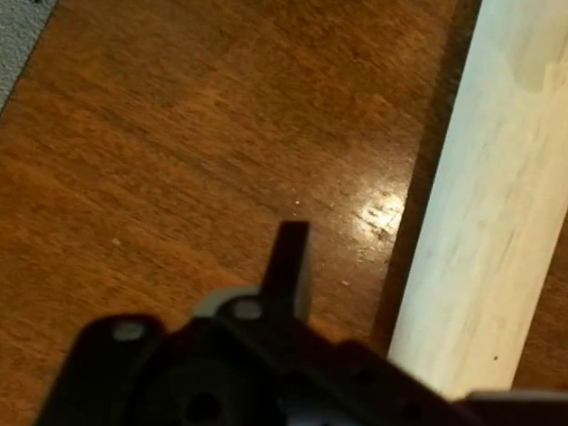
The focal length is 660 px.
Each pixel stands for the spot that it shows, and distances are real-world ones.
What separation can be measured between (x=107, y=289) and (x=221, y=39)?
0.132 meters

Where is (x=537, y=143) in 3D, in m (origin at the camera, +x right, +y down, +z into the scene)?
(0.097, -0.026, 0.245)

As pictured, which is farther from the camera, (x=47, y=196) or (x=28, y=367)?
(x=28, y=367)

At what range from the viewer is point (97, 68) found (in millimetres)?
301

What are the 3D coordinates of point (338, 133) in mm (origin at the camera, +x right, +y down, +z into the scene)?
(25, -37, 304)

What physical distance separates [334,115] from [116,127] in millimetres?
99

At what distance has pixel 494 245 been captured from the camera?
0.849 ft

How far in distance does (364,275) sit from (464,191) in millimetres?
82

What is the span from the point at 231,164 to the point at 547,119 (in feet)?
0.469

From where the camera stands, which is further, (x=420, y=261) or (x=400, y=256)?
(x=400, y=256)

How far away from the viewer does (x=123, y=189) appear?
0.317 meters

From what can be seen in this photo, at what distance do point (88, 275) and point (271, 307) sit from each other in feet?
0.756

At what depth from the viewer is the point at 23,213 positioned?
32.2cm

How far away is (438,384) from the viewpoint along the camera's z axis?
0.925ft

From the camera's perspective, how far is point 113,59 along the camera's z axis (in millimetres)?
300

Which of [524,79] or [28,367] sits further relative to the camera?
[28,367]

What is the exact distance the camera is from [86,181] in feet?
1.039

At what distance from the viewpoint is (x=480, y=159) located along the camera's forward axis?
253 millimetres

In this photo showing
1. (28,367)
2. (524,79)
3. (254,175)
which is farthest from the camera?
(28,367)

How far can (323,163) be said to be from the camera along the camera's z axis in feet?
1.014

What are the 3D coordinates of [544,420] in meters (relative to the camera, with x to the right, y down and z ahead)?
(0.036, 0.028, 0.089)

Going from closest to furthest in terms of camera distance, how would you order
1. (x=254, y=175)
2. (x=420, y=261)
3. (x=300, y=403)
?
(x=300, y=403) < (x=420, y=261) < (x=254, y=175)
